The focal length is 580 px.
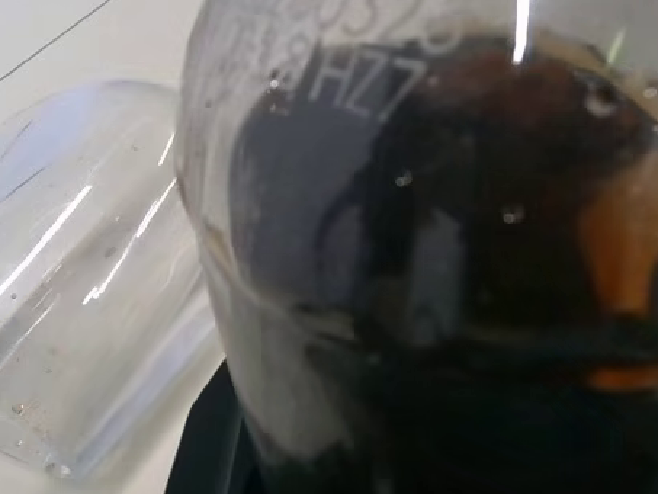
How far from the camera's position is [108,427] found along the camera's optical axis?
0.147 metres

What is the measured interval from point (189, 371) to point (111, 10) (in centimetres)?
23.1

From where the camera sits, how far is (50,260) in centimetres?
18.6

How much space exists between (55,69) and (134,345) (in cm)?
17.0

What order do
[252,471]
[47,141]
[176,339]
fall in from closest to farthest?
[252,471]
[176,339]
[47,141]

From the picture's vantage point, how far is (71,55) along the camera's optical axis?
0.275 m

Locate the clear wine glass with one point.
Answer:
(50, 297)

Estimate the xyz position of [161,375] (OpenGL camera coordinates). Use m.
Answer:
(-0.044, -0.034, -0.155)

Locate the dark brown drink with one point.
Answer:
[501, 313]

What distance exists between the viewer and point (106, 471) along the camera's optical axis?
14.0 cm

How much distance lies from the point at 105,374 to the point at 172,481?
0.354ft

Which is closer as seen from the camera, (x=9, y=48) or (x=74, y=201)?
(x=74, y=201)

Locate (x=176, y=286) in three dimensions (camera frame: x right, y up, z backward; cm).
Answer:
(-4.6, -1.2, -17.4)

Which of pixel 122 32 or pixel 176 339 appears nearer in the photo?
pixel 176 339

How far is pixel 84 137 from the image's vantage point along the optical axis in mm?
227

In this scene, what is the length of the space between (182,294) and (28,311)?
0.155 ft

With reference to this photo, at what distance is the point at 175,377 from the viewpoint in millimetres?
155

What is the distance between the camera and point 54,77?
10.36 inches

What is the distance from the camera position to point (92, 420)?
0.149 metres
